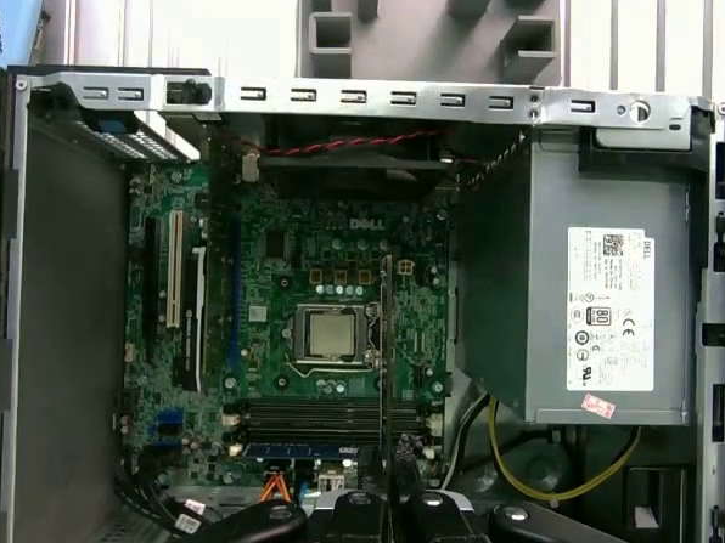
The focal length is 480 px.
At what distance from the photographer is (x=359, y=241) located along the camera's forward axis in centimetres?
36.1

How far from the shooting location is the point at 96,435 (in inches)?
12.86

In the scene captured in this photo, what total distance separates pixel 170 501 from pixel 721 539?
0.30 metres

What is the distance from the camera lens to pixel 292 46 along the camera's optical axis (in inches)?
15.08

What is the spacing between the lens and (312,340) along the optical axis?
36.2 centimetres

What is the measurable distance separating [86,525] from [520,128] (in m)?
0.36

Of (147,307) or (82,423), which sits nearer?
(82,423)

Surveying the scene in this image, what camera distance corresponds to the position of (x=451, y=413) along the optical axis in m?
0.38

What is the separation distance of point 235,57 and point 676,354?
0.36 m

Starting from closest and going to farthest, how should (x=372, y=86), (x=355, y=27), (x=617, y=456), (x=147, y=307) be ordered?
(x=372, y=86)
(x=617, y=456)
(x=147, y=307)
(x=355, y=27)

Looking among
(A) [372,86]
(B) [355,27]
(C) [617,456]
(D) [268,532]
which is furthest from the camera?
(B) [355,27]

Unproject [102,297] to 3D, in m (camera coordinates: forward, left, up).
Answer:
(0.335, 0.183, -0.018)

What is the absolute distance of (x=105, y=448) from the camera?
13.29 inches

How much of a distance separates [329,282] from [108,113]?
19.0cm

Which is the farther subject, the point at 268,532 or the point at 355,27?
the point at 355,27

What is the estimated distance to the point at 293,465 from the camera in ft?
1.13

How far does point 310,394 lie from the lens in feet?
1.20

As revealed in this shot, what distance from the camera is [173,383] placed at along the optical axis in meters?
0.36

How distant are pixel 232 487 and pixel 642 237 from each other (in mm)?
323

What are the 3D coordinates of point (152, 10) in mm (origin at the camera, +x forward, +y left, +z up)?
(379, 167, 208)

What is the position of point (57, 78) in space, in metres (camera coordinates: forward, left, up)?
(0.209, 0.134, 0.085)

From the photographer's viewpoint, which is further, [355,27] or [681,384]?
[355,27]

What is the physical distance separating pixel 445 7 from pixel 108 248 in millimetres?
317
